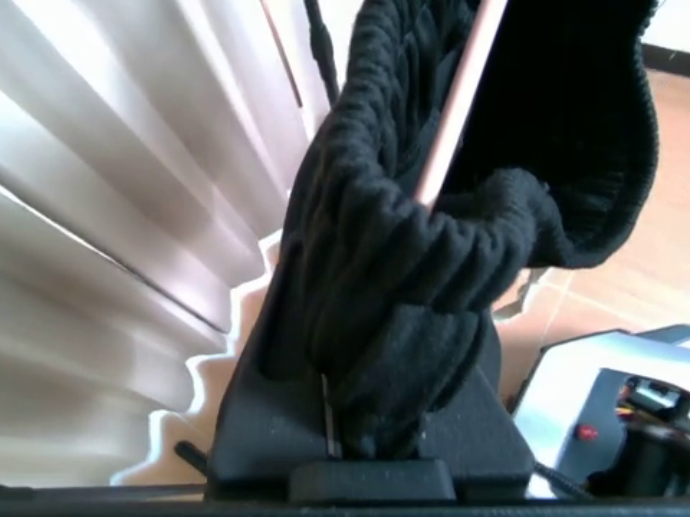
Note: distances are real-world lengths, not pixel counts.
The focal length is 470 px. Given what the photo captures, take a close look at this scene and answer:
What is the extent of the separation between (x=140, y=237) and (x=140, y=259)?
2.12 inches

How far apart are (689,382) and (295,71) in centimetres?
106.5

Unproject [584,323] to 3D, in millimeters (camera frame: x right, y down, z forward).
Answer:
(616, 170, 1261)

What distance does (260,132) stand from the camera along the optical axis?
1.121 metres

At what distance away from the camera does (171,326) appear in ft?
3.769

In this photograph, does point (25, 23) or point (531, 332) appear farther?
point (531, 332)

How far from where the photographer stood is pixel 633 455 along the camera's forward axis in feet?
3.092

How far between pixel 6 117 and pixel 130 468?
1060 millimetres

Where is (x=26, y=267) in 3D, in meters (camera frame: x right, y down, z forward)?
(-0.539, 0.016, 0.746)

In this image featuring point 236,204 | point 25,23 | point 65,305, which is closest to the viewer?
point 25,23

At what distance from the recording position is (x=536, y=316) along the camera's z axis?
1.284 m

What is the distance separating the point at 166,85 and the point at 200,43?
0.103 metres

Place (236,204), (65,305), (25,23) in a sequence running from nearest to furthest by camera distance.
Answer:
(25,23)
(65,305)
(236,204)

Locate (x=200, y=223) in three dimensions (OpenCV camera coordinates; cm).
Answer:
(-34.2, -8.3, 108.1)

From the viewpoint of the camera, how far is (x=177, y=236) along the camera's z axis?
1.035 m

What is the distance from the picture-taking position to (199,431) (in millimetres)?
1321

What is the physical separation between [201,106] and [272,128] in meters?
0.248

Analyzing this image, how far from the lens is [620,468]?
3.076ft

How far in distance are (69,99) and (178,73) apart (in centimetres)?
21.4

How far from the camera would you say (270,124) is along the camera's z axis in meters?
1.137

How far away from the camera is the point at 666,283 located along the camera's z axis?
1.272 metres

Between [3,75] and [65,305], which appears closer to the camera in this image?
[3,75]

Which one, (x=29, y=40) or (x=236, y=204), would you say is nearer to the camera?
(x=29, y=40)
